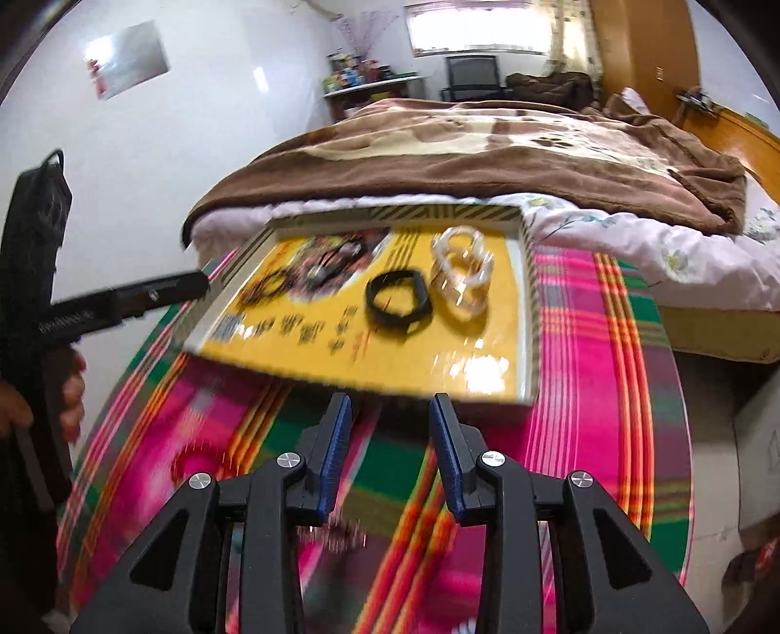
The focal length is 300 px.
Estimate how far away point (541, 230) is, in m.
0.401
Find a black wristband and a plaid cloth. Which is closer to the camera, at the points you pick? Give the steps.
Black wristband: at (391, 320), depth ≈ 23.1 cm
Plaid cloth: at (608, 414), depth ≈ 15.5 cm
Comparison: 15.5 < 23.1
Closer to the camera: plaid cloth
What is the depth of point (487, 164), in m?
0.582
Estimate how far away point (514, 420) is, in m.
0.164
